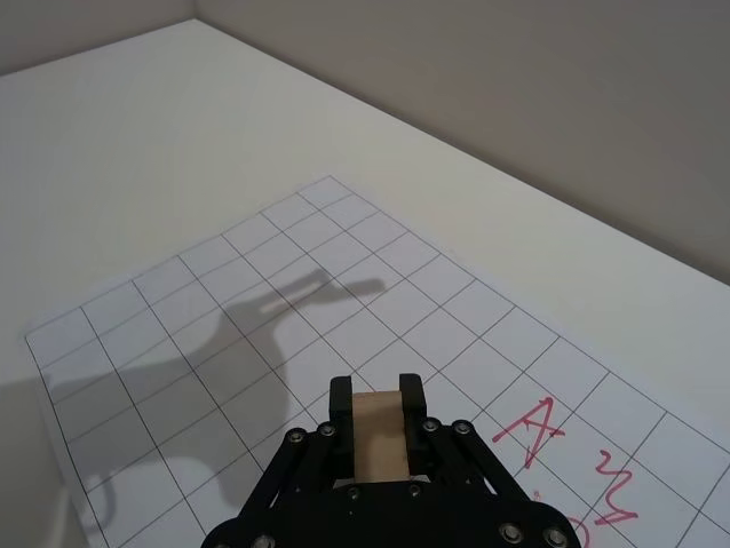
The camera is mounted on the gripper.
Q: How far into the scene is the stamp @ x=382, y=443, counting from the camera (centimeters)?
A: 14.8
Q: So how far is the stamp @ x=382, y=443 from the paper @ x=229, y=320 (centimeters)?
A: 14.4
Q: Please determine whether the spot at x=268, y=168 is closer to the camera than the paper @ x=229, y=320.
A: No.
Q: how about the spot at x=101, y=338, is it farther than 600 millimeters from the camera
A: No.
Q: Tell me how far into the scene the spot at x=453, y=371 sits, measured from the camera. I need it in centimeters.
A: 22.9
